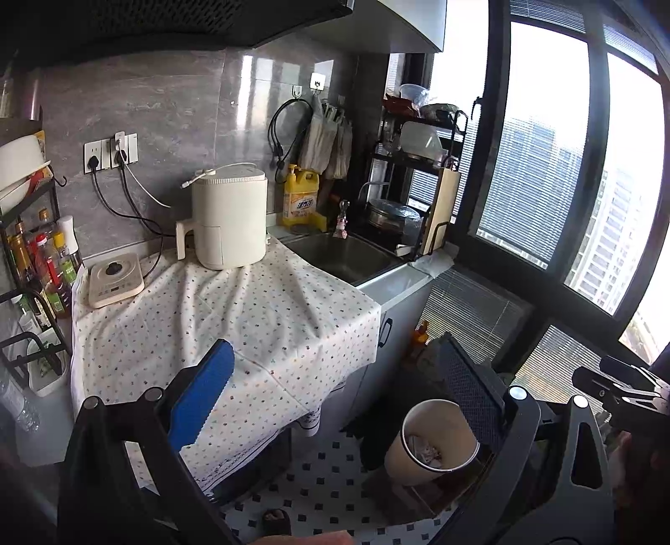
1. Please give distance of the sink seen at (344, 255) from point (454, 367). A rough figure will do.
0.92 m.
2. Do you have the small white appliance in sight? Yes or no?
Yes.
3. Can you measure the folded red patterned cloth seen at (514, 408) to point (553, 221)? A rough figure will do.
Not in view.
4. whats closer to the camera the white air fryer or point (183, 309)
Point (183, 309).
